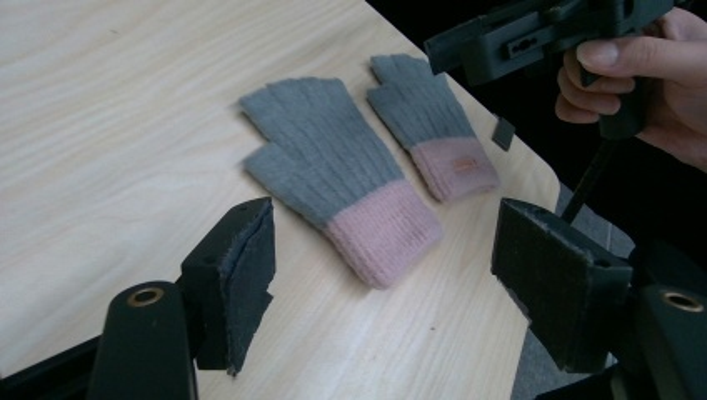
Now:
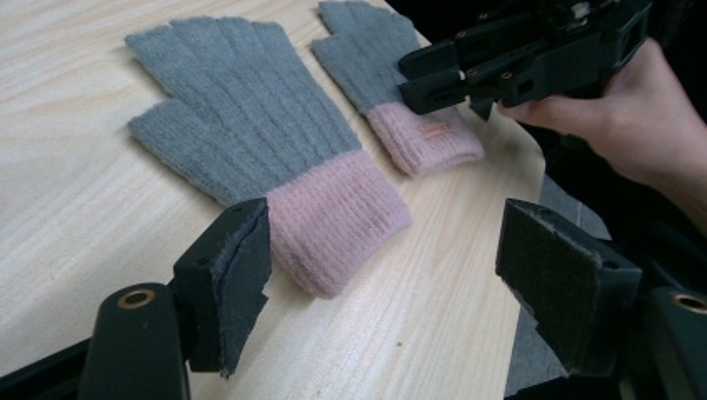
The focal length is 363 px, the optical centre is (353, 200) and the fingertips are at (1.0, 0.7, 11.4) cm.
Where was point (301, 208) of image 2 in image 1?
[362, 223]
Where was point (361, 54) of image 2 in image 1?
[403, 100]
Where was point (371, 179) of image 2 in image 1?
[412, 202]
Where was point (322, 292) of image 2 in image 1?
[379, 284]
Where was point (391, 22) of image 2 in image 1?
[426, 71]
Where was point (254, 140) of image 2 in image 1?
[327, 172]
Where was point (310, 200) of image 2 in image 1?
[369, 218]
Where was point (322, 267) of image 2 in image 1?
[379, 266]
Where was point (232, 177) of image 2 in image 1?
[314, 200]
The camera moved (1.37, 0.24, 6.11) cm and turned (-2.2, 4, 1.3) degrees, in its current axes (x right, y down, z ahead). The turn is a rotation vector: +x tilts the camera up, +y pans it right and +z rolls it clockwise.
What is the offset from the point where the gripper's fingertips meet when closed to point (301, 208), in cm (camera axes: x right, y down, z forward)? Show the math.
Match in image 1: (362, 223)
Lens distortion: small
Corrected for the turn = (362, 223) rotated by (2.2, -4, -1.3) degrees = (337, 209)
Disparity in x = 337 - 301 = 36 px
Pixels from centre = 337 - 353 = -16 px
Depth = (focal length * move right - pixels from centre * move ahead) / disparity = (363 * 1.37 - (-16) * 6.11) / 36 = (497.31 - (-97.76)) / 36 = 595.07 / 36 = 16.5 cm
Right of the camera = (x - centre x) * depth / focal length = (301 - 353) * 16.5 / 363 = -2.4 cm
Down from the camera = (y - centre y) * depth / focal length = (208 - 200) * 16.5 / 363 = 0.4 cm
Offset = (right, down, depth) - fingertips = (-2.4, 0.4, 16.5) - (1.0, 0.7, 11.4) = (-3.4, -0.3, 5.1) cm
Between the fingers? no
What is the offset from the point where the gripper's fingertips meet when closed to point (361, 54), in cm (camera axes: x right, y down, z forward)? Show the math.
Match in image 1: (403, 100)
Lens distortion: small
Corrected for the turn = (403, 100) rotated by (2.2, -4, -1.3) degrees = (375, 85)
Disparity in y = 85 - 54 = 31 px
Pixels from centre = 85 - 200 = -115 px
Depth = (focal length * move down - pixels from centre * move ahead) / disparity = (363 * 0.24 - (-115) * 6.11) / 31 = (87.12 - (-702.65)) / 31 = 789.77 / 31 = 25.5 cm
Right of the camera = (x - centre x) * depth / focal length = (361 - 353) * 25.5 / 363 = 0.6 cm
Down from the camera = (y - centre y) * depth / focal length = (54 - 200) * 25.5 / 363 = -10.3 cm
Offset = (right, down, depth) - fingertips = (0.6, -10.3, 25.5) - (1.0, 0.7, 11.4) = (-0.4, -11.0, 14.1) cm
Between the fingers? no
